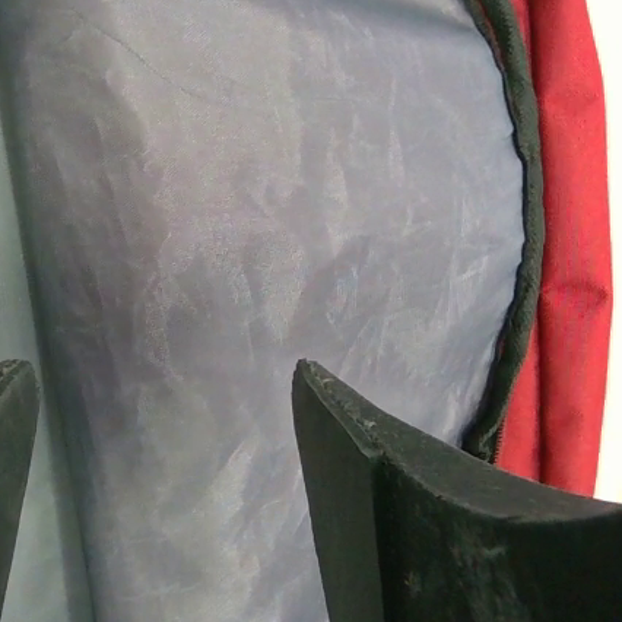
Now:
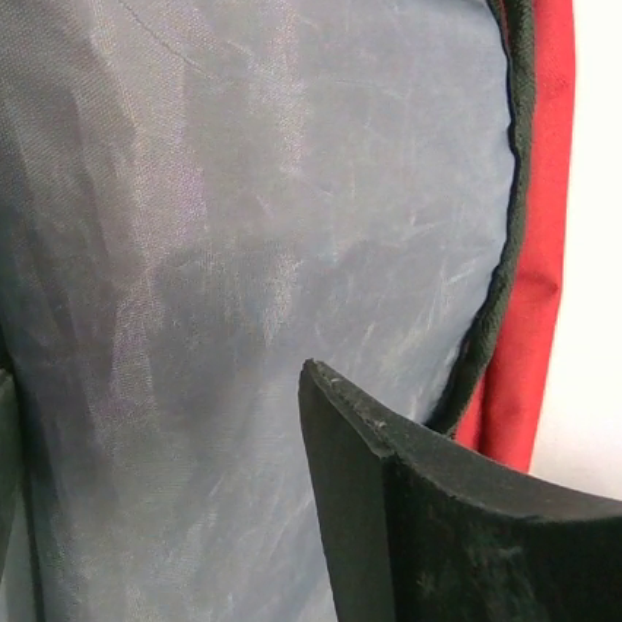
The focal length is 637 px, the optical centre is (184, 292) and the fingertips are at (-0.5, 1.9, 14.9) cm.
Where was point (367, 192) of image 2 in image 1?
[359, 191]
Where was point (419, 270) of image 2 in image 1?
[427, 265]
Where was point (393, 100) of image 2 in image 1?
[376, 112]
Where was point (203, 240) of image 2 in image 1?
[209, 231]
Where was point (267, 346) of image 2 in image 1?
[281, 330]
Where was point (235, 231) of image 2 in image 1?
[237, 224]
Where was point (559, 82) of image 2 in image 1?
[583, 95]
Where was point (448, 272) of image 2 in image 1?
[460, 268]
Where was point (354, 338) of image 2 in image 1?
[370, 328]
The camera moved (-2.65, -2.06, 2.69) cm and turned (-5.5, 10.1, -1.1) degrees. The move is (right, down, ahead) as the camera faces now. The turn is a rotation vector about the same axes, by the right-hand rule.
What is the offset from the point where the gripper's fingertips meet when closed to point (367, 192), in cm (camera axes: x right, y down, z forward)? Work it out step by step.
In image 1: (359, 191)
Lens distortion: small
Corrected for the turn = (359, 191) rotated by (5.5, -10.1, 1.1) degrees = (247, 134)
Shift in x = 247 − 367 = -120 px
Pixels from centre = 247 − 184 = 63 px
Depth = (focal length × move right − pixels from centre × move ahead) / shift = (637 × (-2.65) − 63 × 2.69) / (-120) = (-1688.05 − 169.47) / (-120) = -1857.52 / (-120) = 15.5 cm
Right of the camera = (x − centre x) × depth / focal length = (367 − 184) × 15.5 / 637 = 4.5 cm
Down from the camera = (y − centre y) × depth / focal length = (192 − 292) × 15.5 / 637 = -2.4 cm
Offset = (right, down, depth) − fingertips = (4.5, -2.4, 15.5) − (-0.5, 1.9, 14.9) = (5.0, -4.3, 0.6) cm
If I closed now, would that point be between the fingertips? no
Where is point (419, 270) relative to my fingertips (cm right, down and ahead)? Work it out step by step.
In image 1: (427, 265)
Lens distortion: small
Corrected for the turn = (427, 265) rotated by (5.5, -10.1, 1.1) degrees = (308, 209)
Shift in x = 308 − 419 = -111 px
Pixels from centre = 308 − 184 = 124 px
Depth = (focal length × move right − pixels from centre × move ahead) / shift = (637 × (-2.65) − 124 × 2.69) / (-111) = (-1688.05 − 333.56) / (-111) = -2021.61 / (-111) = 18.2 cm
Right of the camera = (x − centre x) × depth / focal length = (419 − 184) × 18.2 / 637 = 6.7 cm
Down from the camera = (y − centre y) × depth / focal length = (270 − 292) × 18.2 / 637 = -0.6 cm
Offset = (right, down, depth) − fingertips = (6.7, -0.6, 18.2) − (-0.5, 1.9, 14.9) = (7.2, -2.5, 3.3) cm
If I closed now, would that point be between the fingertips? no
